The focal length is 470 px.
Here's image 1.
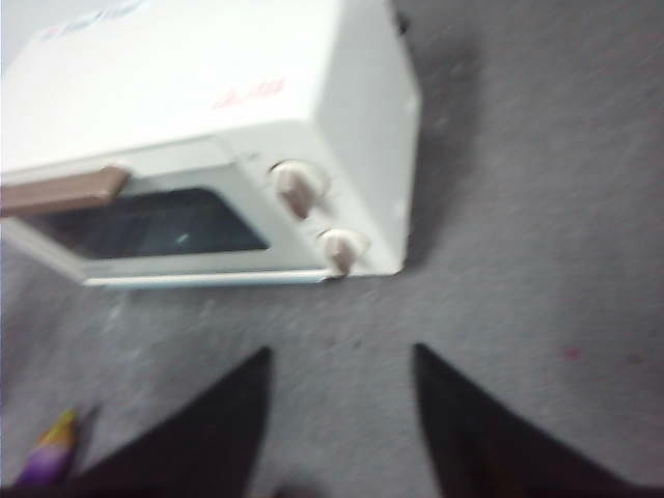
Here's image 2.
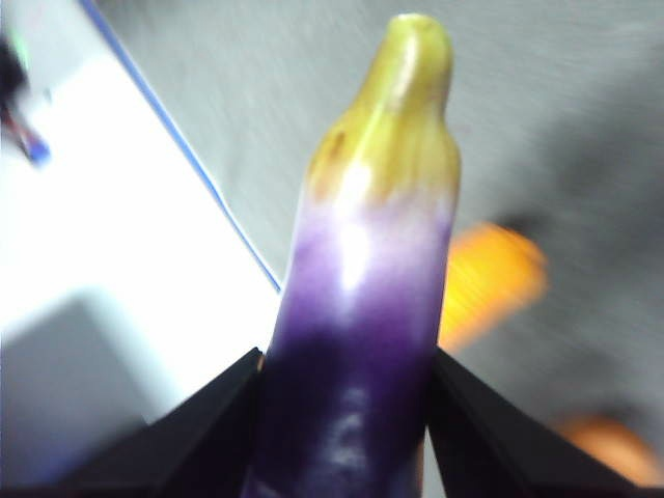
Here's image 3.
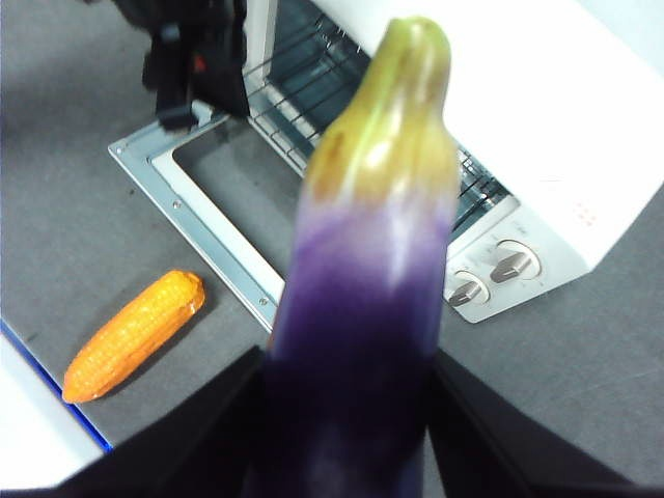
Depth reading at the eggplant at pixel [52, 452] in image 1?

It's 41.6cm away.

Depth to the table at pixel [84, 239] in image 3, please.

It's about 44.1cm away.

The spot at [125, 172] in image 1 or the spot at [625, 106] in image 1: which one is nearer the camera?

the spot at [125, 172] in image 1

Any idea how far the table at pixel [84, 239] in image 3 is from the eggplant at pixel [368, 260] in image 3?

I get 42.5cm.

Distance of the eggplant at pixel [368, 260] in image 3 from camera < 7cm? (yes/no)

No

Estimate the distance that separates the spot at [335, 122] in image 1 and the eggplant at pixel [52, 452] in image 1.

It comes to 38.8cm.

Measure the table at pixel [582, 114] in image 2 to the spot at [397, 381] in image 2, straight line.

Roughly 22.7cm in a straight line.

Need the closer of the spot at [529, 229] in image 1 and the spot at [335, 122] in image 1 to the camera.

The spot at [335, 122] in image 1 is nearer.

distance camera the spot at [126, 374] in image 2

The camera is 32.3cm from the spot at [126, 374] in image 2.

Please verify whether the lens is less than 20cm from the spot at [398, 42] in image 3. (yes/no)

Yes

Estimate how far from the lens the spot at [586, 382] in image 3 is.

Its depth is about 50.5cm.

